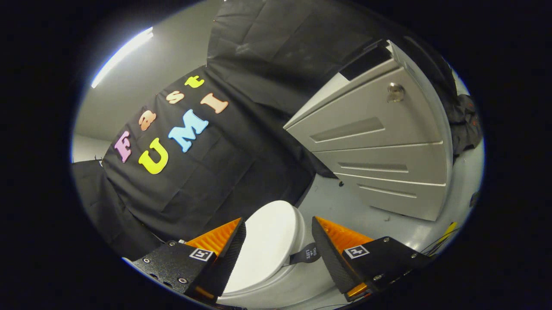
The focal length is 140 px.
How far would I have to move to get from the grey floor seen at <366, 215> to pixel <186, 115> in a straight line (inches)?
67.0 inches
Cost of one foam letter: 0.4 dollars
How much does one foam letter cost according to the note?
0.4 dollars
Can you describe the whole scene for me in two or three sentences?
Two black and orange gripper fingers reach in from the bottom of a round fisheye view, with a smooth white rounded object between them. A grey drawer cabinet stands to the right, appearing tilted. Behind it all hangs black cloth decorated with colourful letters, and a bright light shines at the upper left.
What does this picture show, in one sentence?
A fisheye view from a gripper with black and orange fingers shows a rounded white object, a grey cabinet with drawers, and a black cloth backdrop with colourful letters.
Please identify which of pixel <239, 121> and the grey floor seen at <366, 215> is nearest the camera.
the grey floor seen at <366, 215>
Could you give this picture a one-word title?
Gripper
